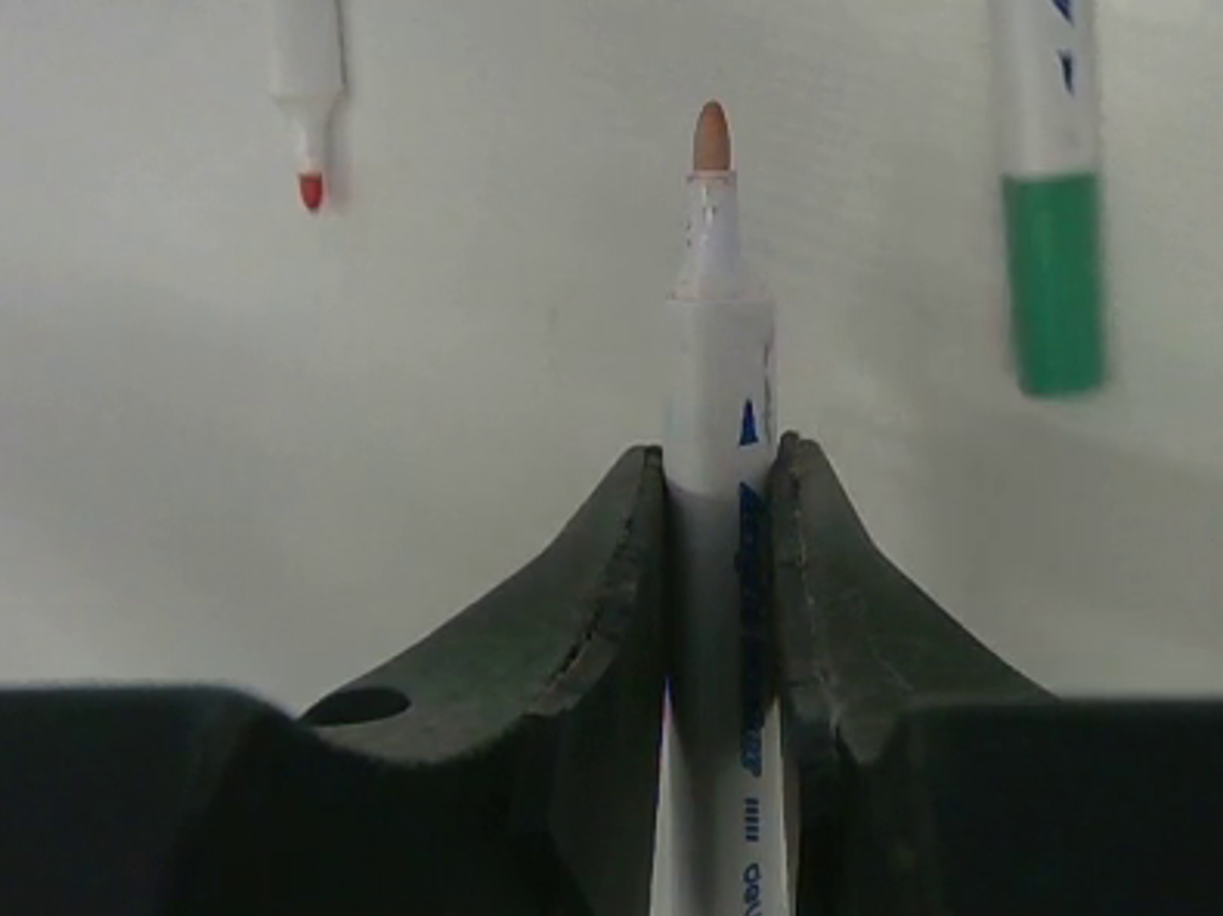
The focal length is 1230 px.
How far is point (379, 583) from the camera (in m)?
0.23
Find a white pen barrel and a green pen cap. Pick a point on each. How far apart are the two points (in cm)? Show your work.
White pen barrel: at (716, 375), depth ≈ 12.8 cm
Green pen cap: at (1054, 283), depth ≈ 16.6 cm
Gap across the image ≈ 4.5 cm
Depth gap = 16.6 - 12.8 = 3.8 cm
Total distance = √(gap across the image² + depth gap²) = √(4.5² + 3.8²) = 5.9 cm
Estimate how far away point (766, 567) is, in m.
0.13
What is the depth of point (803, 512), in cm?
11.7
